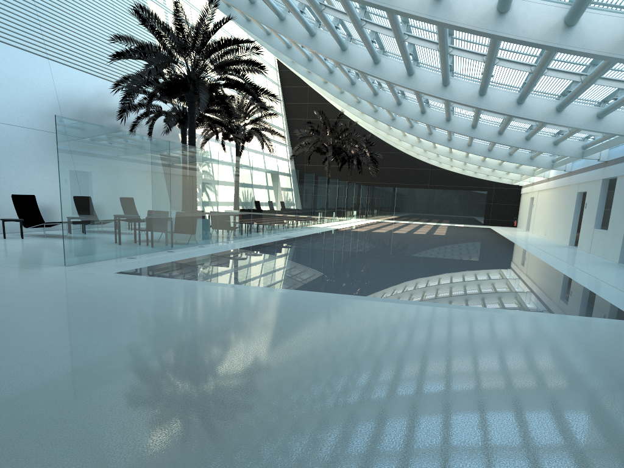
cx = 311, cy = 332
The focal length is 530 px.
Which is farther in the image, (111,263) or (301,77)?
(301,77)

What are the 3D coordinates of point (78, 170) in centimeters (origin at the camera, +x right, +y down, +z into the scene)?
(-437, -304, 997)

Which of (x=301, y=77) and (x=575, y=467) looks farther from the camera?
(x=301, y=77)

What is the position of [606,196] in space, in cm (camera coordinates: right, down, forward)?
(1050, -487, 1898)

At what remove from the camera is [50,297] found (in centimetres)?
713

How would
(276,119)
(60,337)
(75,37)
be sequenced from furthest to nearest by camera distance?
(276,119), (75,37), (60,337)

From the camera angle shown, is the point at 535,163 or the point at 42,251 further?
the point at 535,163

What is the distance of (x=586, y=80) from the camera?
10.2 m

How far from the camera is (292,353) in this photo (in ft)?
16.8

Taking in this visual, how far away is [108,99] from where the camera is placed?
2142 centimetres

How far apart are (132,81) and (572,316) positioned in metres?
13.1

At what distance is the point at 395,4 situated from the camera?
8.06m

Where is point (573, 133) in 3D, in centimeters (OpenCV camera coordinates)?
(779, -593, 1581)

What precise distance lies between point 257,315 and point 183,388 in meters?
2.67

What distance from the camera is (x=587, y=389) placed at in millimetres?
4482

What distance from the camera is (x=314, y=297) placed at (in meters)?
8.04

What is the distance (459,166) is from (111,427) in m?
37.1

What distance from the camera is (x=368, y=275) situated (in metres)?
11.1

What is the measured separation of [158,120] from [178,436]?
81.9 feet

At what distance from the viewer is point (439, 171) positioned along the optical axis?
141ft

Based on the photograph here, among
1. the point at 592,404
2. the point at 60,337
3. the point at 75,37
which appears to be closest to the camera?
the point at 592,404

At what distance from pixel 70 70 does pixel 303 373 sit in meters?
19.9

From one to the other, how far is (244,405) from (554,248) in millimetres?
20098
